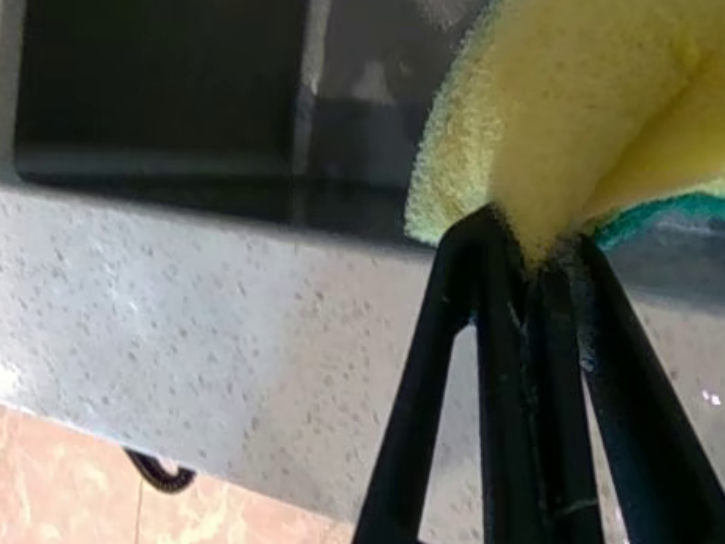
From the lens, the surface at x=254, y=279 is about 0.389 m away.
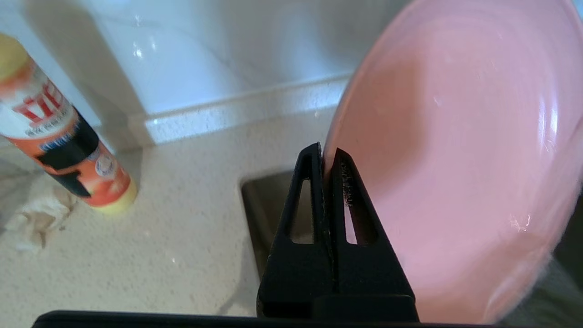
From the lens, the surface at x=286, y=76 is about 0.416 m away.
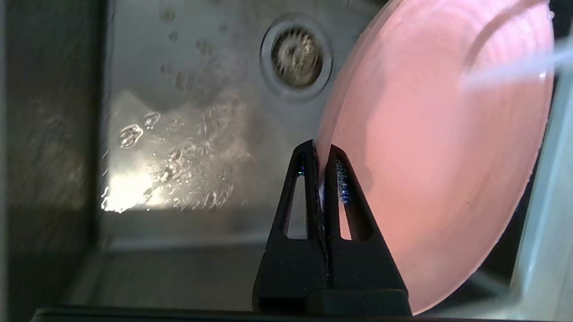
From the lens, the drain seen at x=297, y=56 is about 0.428 m away.
